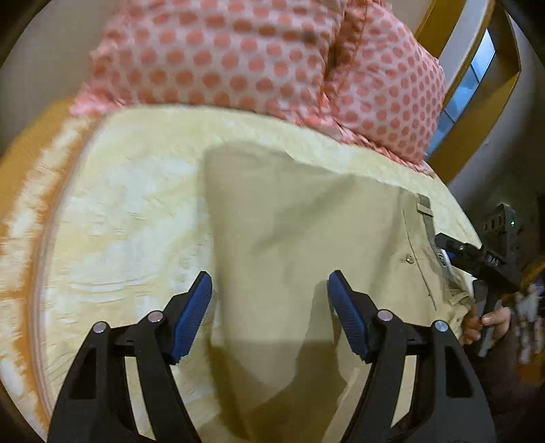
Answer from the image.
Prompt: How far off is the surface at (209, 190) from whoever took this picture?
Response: 7.4in

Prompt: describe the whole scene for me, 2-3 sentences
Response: A beige garment with a button lies on a pale patterned sheet, with a pink spotted pillow or cushion behind it. Two black gripper fingers reach in from the bottom edge. On the right, a hand is near another black gripper that is at the garment's edge.

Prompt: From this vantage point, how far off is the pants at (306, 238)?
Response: 7.2in

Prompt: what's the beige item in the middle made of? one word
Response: Fabric

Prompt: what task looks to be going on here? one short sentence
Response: Someone seems to be folding or laying out a beige garment with handheld grippers.

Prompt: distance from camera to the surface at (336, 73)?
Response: 15.3in

